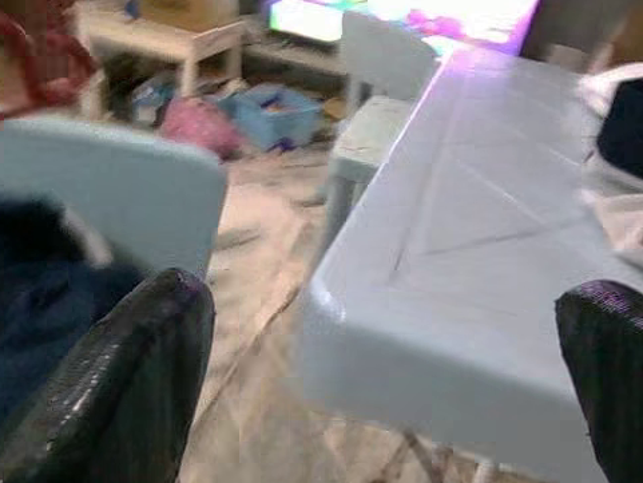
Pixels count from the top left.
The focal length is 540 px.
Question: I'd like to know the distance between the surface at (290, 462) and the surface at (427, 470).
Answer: 265 mm.

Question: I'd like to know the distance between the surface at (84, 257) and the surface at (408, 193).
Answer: 298 mm.

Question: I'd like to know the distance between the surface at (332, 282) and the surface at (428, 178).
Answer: 121 mm.

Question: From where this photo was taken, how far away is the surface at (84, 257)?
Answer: 443 mm.

